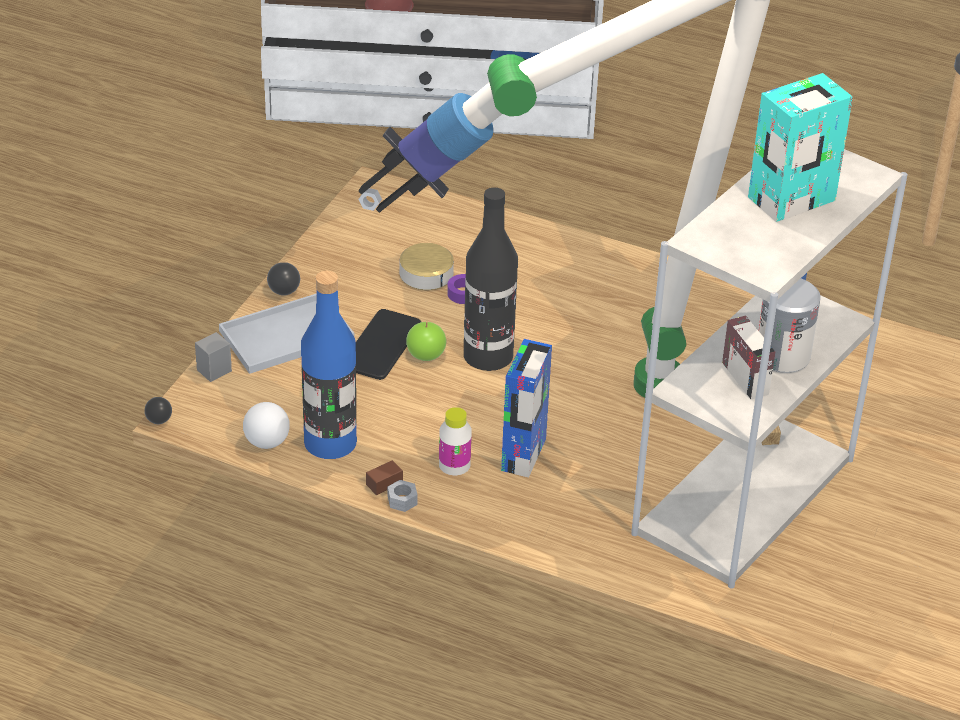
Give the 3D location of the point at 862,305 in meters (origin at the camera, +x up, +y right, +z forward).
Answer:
(0.112, 0.789, 4.500)

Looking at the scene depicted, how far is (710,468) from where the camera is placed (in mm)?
3103

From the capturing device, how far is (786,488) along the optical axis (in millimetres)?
3076

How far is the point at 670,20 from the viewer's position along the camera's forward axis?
109.91 inches

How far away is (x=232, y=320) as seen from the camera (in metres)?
3.326

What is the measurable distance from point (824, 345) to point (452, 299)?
68.9cm

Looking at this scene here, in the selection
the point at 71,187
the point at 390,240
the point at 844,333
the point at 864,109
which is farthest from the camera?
the point at 864,109

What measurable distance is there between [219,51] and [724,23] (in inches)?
48.33

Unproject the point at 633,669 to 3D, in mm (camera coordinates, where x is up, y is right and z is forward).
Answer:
(-529, 262, 3726)

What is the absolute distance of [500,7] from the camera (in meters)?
4.804

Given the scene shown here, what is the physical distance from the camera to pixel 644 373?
322.6cm

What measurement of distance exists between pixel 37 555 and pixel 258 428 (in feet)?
3.179

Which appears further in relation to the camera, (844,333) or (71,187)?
(71,187)

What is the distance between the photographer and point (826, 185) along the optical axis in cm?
274.0

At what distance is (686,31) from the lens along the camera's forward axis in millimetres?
5290

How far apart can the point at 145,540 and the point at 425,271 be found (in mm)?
874
